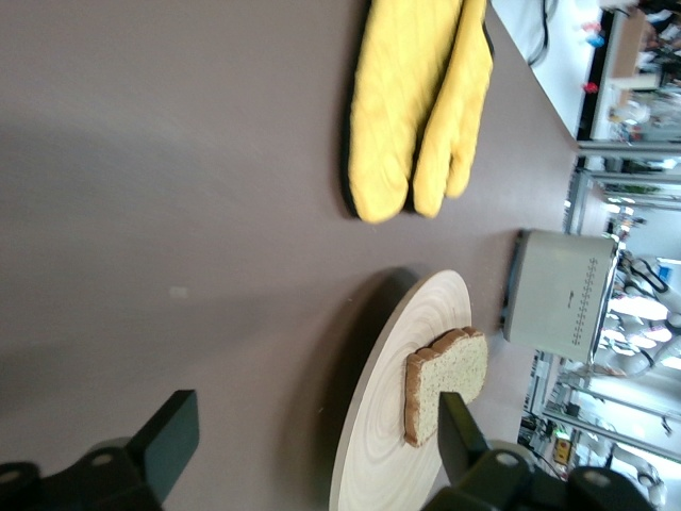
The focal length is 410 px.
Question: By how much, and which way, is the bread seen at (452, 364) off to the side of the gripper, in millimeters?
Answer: Right: 142 millimeters.

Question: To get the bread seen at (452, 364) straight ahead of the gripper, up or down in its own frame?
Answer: Down.

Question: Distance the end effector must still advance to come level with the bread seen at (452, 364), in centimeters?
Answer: About 32.9 centimeters.

